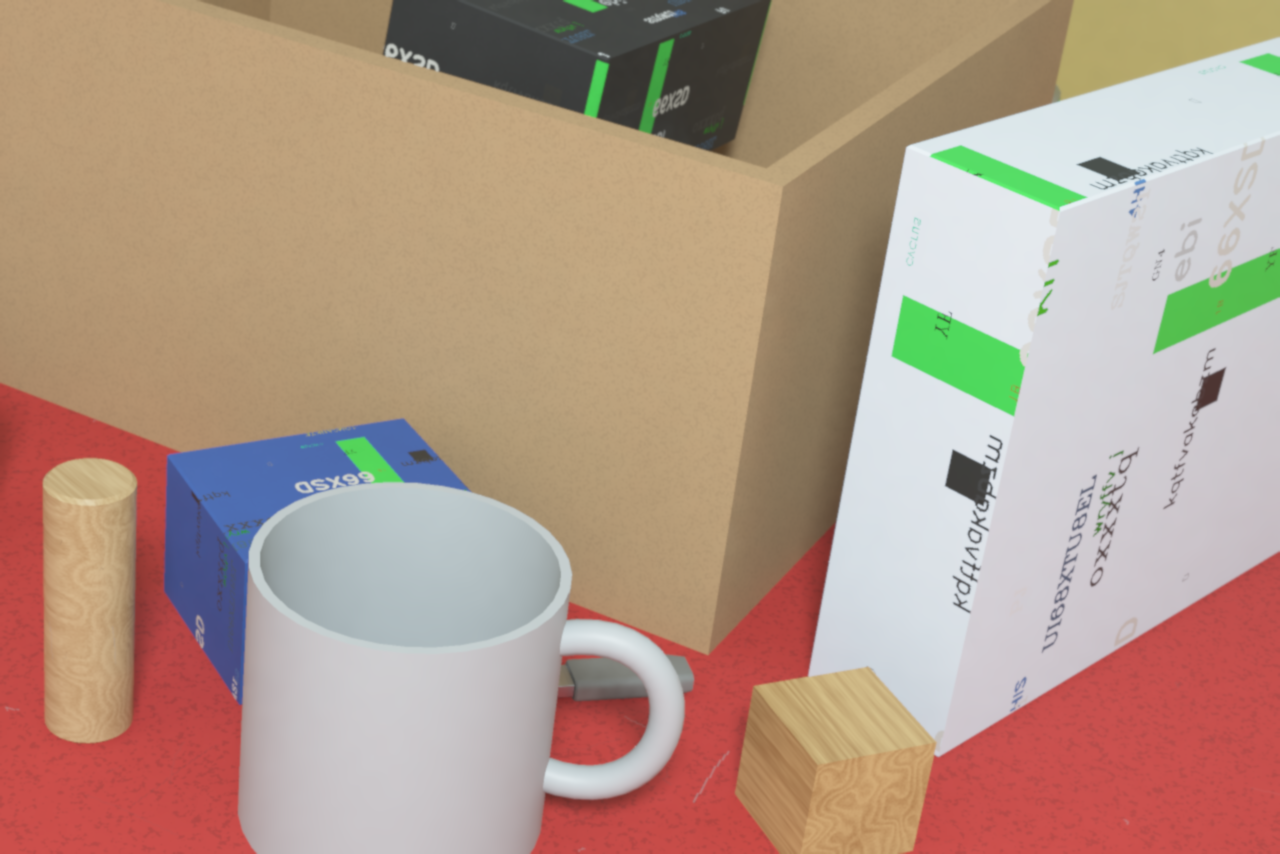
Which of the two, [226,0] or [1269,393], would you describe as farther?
[226,0]

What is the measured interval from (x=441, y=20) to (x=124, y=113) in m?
0.130

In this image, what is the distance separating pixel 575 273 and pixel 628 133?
0.051 metres

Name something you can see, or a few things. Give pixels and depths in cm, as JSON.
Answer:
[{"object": "block", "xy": [834, 765], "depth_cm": 63.8}]

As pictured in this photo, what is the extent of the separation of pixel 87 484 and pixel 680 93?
0.342 m

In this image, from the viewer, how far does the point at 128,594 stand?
65.2cm

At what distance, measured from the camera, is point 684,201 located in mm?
690

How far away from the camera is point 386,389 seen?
772 millimetres

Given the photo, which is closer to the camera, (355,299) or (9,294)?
(355,299)

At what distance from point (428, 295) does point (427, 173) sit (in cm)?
4.3

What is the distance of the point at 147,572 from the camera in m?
0.755

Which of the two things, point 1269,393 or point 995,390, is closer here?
point 995,390

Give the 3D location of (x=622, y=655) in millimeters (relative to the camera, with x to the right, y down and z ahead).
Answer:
(-5, 64, 620)

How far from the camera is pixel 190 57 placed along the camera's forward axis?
29.84 inches

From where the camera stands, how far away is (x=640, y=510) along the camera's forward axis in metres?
0.742

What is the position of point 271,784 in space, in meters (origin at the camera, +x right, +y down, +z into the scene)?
(-0.102, 0.099, 0.617)

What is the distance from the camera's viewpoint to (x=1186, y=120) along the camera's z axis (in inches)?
27.87

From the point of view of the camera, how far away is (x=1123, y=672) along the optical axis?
772 mm
